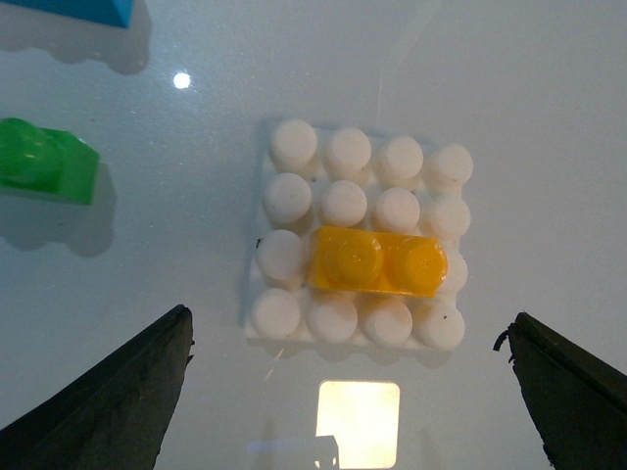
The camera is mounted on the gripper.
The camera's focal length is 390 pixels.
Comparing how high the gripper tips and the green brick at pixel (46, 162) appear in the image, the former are lower.
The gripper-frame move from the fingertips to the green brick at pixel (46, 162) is 5 inches to the left, 1 inch up and 4 inches forward.
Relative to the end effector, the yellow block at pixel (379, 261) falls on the right.
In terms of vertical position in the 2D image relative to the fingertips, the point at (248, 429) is further down.
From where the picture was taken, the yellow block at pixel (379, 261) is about 7 inches away.
